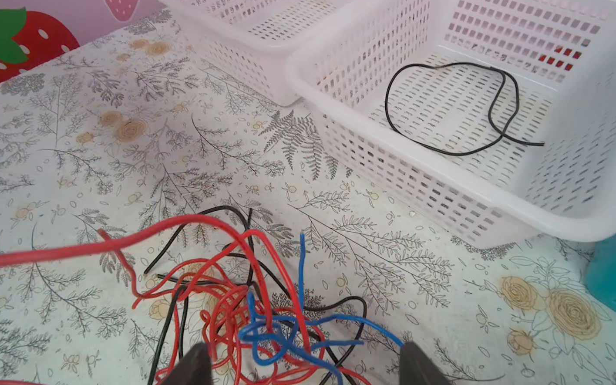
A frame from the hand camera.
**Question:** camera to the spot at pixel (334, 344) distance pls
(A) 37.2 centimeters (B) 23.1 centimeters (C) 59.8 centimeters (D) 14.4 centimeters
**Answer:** B

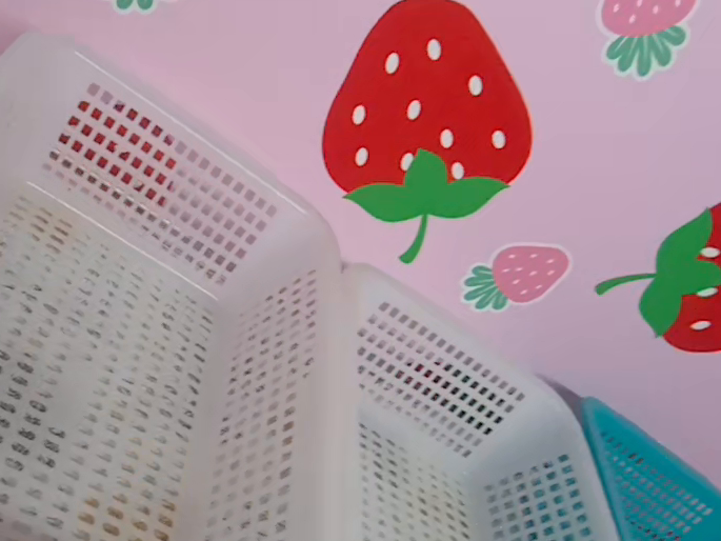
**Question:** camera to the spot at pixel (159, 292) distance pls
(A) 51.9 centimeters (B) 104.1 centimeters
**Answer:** A

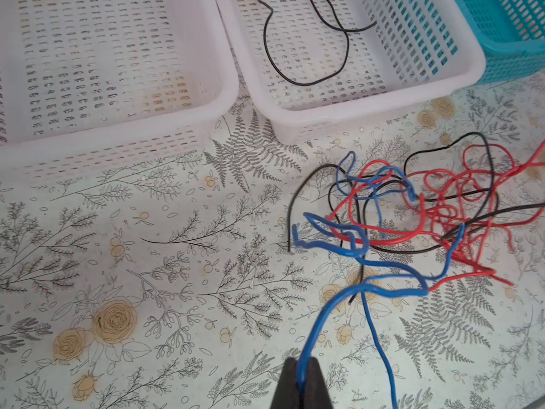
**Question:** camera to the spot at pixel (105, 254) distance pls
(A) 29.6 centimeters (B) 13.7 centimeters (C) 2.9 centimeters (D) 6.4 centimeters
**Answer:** A

